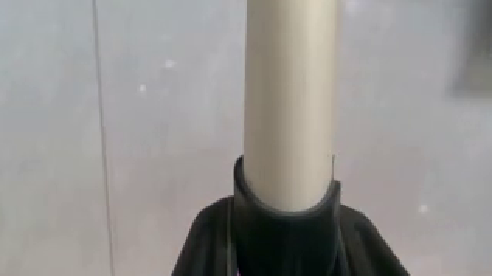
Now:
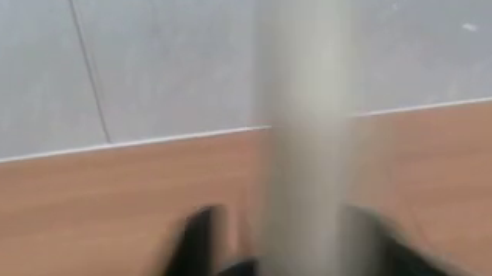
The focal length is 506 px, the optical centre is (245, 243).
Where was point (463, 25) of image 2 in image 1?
[421, 224]
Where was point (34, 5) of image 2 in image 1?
[75, 176]
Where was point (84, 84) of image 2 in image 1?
[102, 238]
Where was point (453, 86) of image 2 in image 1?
[412, 267]
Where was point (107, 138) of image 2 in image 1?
out of view
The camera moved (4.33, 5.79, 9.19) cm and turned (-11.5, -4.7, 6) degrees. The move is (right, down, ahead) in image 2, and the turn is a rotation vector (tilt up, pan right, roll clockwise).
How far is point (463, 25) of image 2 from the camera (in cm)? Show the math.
In image 1: (421, 224)
Lens distortion: small
With the camera's turn undone = (421, 224) rotated by (11.5, 4.7, -6) degrees = (467, 96)
Disparity in y = 96 - 25 = 71 px
Pixels from centre = 96 - 243 = -147 px
Depth = (focal length × move down - pixels from centre × move ahead) / disparity = (506 × 5.79 - (-147) × 9.19) / 71 = (2929.74 - (-1350.93)) / 71 = 4280.67 / 71 = 60.3 cm
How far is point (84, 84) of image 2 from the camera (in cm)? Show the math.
In image 1: (102, 238)
Lens distortion: small
With the camera's turn undone = (102, 238) rotated by (11.5, 4.7, -6) degrees = (139, 149)
Disparity in y = 149 - 84 = 65 px
Pixels from centre = 149 - 243 = -94 px
Depth = (focal length × move down - pixels from centre × move ahead) / disparity = (506 × 5.79 - (-94) × 9.19) / 65 = (2929.74 - (-863.86)) / 65 = 3793.6 / 65 = 58.4 cm
